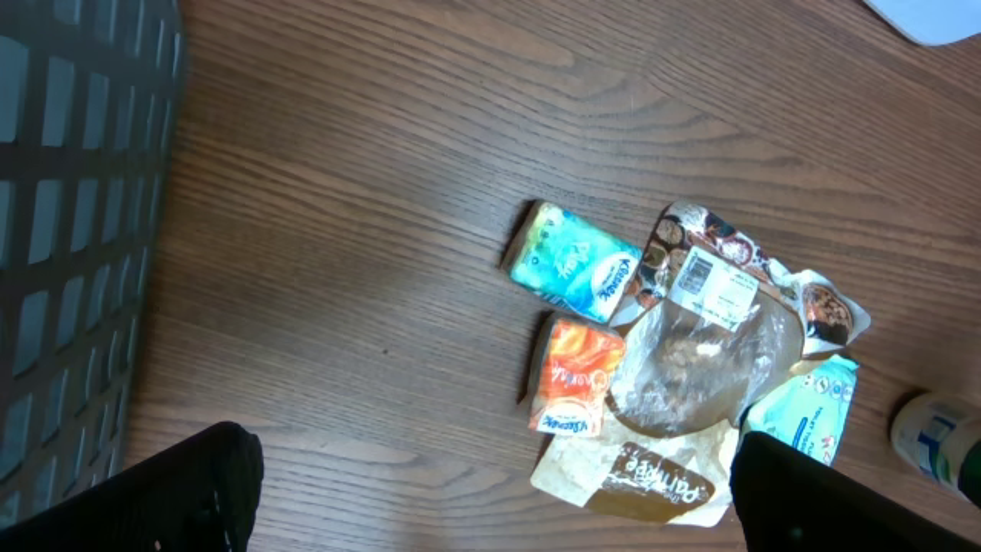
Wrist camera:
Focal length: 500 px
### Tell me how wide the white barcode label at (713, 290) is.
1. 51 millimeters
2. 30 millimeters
1.

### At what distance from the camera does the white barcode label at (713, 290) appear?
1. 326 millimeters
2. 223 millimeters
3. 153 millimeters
1.

